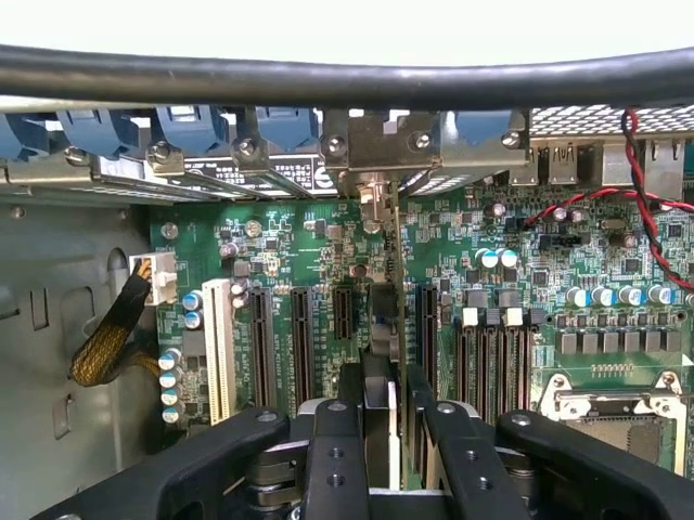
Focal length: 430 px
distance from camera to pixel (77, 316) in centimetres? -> 17 cm or so.
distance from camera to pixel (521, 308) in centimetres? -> 19 cm or so.
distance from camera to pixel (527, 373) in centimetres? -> 21 cm or so.
